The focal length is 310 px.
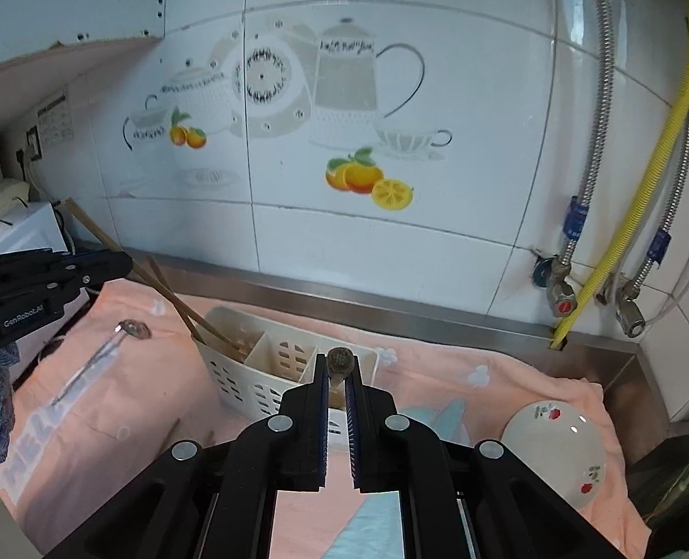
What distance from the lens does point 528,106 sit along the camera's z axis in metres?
0.233

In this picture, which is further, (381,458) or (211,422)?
(211,422)

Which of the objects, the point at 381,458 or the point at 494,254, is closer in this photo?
the point at 381,458

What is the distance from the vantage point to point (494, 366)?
39.0 cm

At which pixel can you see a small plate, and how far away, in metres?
[552, 451], 0.309 metres

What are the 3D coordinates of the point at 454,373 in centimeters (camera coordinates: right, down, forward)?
(16.1, 13.6, 41.2)

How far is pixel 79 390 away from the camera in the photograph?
13.10 inches

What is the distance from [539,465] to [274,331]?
0.397 m

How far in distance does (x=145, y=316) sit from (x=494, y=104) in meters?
0.626

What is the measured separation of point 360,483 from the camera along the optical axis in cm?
6.4

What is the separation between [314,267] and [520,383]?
34.5 cm

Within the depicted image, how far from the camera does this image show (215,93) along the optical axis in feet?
0.967

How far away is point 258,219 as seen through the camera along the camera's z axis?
15.30 inches

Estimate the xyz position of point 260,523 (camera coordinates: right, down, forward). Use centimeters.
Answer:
(-1.6, 4.7, 4.4)

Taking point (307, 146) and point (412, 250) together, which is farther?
point (412, 250)

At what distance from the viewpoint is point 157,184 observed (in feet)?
1.277

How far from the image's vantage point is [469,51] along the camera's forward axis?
218 mm

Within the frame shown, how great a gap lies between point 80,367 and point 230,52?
20.99 inches
